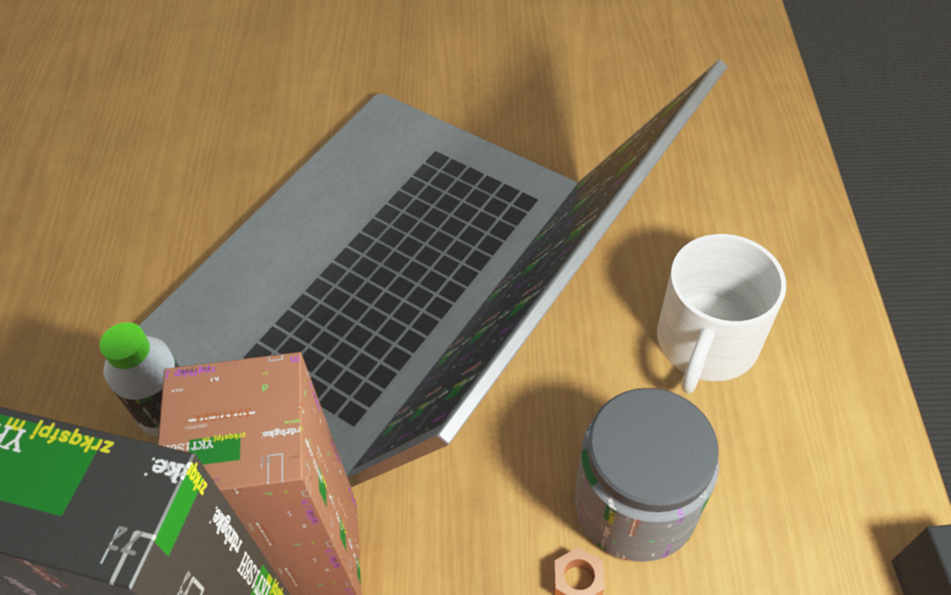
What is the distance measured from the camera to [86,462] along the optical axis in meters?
0.354

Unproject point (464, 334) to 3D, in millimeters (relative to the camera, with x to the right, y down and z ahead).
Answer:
(-8, 28, 672)

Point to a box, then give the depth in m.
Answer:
[270,464], 0.437 m

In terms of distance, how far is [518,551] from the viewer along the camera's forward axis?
0.624 meters

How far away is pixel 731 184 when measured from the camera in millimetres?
810

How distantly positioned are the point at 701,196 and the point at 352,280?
1.047ft

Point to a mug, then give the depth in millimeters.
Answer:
(722, 294), 731 millimeters

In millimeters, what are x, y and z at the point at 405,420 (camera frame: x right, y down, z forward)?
(-47, 82, 598)

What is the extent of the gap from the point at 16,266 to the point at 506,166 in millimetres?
439

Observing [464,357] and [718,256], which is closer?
[464,357]

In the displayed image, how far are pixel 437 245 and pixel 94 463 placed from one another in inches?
17.38

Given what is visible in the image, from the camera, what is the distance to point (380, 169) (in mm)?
818

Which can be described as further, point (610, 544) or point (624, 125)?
point (624, 125)

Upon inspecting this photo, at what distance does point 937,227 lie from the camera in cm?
193.3

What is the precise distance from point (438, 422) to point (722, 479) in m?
0.267

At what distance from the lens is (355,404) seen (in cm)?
68.0

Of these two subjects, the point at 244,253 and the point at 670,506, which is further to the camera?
the point at 244,253

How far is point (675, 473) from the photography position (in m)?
0.547

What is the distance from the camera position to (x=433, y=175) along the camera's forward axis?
811 mm
